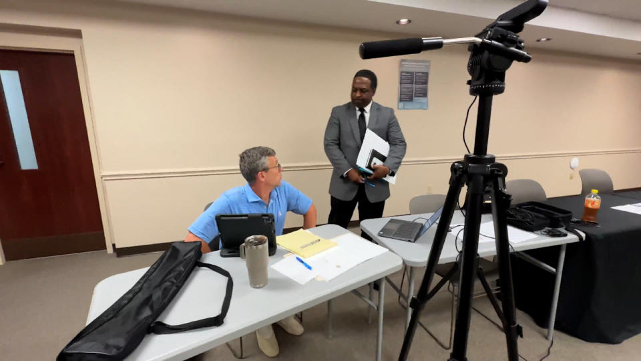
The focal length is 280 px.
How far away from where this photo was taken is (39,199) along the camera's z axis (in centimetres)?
273

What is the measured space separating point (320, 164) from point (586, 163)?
4627 millimetres

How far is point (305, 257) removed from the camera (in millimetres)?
1192

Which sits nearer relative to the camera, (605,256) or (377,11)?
(605,256)

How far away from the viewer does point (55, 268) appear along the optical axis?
2.59 metres

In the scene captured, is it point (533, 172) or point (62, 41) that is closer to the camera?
point (62, 41)

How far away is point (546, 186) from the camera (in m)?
4.52

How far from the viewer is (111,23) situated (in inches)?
95.7

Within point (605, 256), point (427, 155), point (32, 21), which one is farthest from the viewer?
point (427, 155)

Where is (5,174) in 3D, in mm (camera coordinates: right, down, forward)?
(-2923, -53, 2613)

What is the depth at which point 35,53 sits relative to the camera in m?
2.48

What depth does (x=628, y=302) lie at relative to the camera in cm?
173

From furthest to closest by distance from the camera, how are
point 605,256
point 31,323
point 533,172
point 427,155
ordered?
point 533,172 > point 427,155 > point 31,323 > point 605,256

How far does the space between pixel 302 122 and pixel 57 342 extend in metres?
2.60

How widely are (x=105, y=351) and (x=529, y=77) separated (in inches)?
205

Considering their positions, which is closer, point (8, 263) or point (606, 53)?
point (8, 263)

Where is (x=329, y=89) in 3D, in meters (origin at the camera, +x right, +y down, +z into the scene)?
(0.10, -1.03, 3.17)

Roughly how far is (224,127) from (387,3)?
1917mm

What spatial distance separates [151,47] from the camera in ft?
8.41

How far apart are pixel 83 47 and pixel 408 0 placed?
9.58 feet

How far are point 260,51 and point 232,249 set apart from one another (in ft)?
7.58

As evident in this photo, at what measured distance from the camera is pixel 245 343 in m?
1.74

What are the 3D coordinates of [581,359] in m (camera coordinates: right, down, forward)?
(1.49, 1.02, 1.61)
